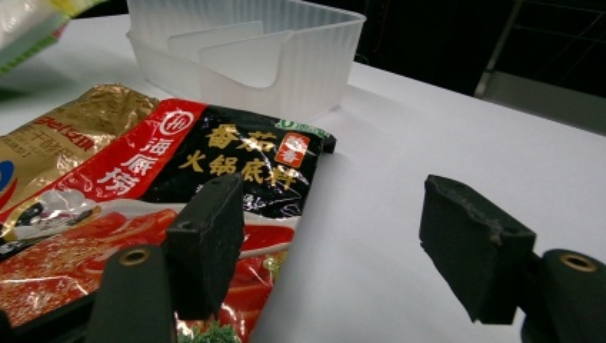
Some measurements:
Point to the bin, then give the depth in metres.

x=250, y=49, 0.313 m

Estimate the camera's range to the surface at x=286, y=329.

About 0.149 m

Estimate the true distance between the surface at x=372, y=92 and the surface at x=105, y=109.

About 0.284 m

